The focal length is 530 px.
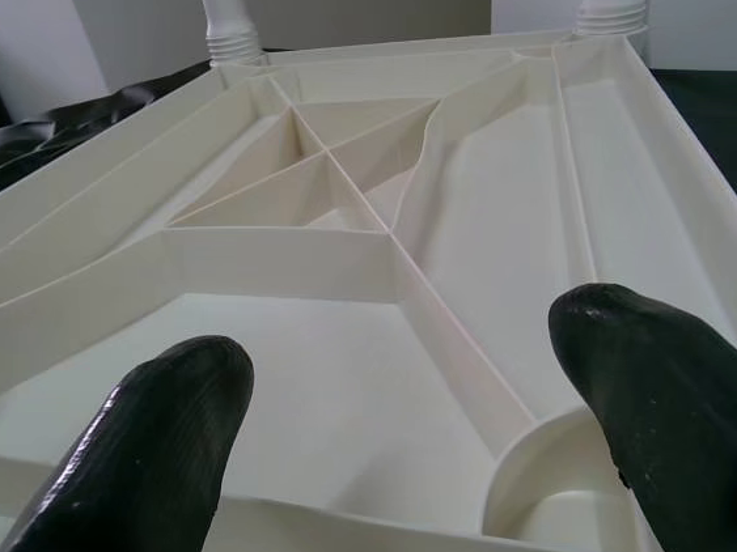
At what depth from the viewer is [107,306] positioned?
193 mm

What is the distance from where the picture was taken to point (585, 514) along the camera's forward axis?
0.116 metres

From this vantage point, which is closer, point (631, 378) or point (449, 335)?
point (631, 378)

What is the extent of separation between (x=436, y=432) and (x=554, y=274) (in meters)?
0.074

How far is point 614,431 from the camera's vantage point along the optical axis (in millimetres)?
83

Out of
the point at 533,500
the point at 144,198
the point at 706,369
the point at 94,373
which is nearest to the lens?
the point at 706,369

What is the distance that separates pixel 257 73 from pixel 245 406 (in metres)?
0.370

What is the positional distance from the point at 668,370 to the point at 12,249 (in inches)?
8.93

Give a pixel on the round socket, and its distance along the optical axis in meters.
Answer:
[559,497], 0.120 meters

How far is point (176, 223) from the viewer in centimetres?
20.6

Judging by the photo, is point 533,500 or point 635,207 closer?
point 533,500

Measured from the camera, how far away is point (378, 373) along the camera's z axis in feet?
0.531

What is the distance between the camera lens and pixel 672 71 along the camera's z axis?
1.238ft

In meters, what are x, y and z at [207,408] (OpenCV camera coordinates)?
(-0.024, 0.020, 0.079)

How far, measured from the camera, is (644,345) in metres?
0.073

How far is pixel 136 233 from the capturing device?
249mm

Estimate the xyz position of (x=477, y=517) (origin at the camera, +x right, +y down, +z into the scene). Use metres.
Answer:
(0.024, 0.053, 0.116)
